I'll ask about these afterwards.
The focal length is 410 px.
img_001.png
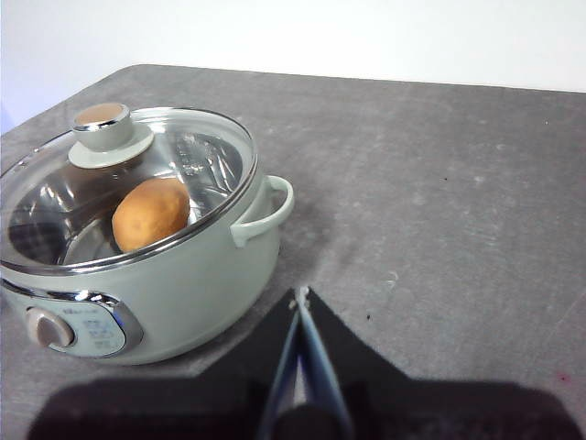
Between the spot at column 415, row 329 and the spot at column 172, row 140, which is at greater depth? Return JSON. {"answer": "spot at column 172, row 140"}
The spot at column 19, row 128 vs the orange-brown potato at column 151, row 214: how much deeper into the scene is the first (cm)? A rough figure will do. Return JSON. {"answer_cm": 42}
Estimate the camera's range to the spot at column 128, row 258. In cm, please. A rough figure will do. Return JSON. {"answer_cm": 28}
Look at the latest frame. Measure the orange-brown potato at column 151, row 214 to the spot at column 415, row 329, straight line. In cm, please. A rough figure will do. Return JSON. {"answer_cm": 26}
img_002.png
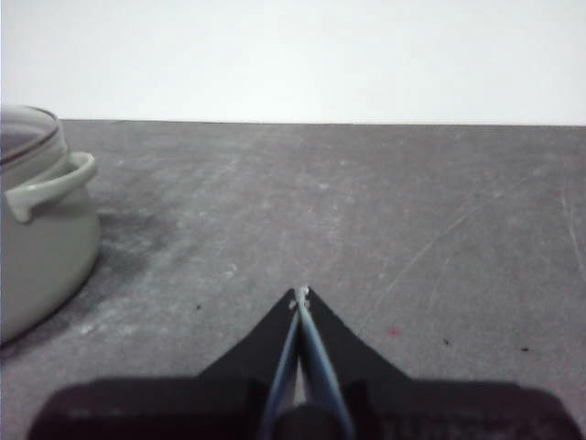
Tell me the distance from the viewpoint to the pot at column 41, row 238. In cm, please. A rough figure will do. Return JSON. {"answer_cm": 30}
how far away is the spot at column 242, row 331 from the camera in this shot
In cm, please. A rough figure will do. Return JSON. {"answer_cm": 32}
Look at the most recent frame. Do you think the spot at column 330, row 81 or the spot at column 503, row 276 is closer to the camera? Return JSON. {"answer": "spot at column 503, row 276"}
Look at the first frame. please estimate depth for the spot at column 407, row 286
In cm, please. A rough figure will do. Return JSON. {"answer_cm": 41}
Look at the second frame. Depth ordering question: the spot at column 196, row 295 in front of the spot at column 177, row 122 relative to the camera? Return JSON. {"answer": true}
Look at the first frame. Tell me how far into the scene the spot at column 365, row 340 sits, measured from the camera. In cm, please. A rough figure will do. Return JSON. {"answer_cm": 37}
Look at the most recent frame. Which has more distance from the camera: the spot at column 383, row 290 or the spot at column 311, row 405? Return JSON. {"answer": "spot at column 383, row 290"}
